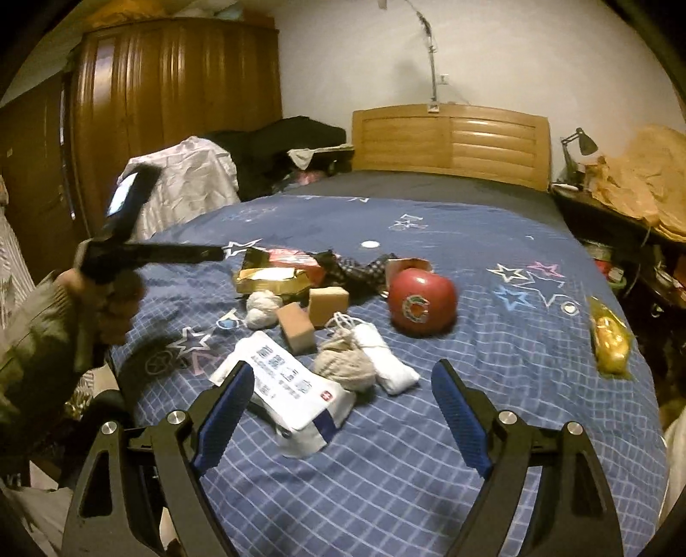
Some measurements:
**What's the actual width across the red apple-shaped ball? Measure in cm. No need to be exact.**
About 8 cm, judging by the image.

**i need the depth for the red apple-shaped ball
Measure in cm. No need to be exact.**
26 cm, roughly.

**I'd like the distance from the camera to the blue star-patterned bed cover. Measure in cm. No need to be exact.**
The blue star-patterned bed cover sits about 13 cm away.

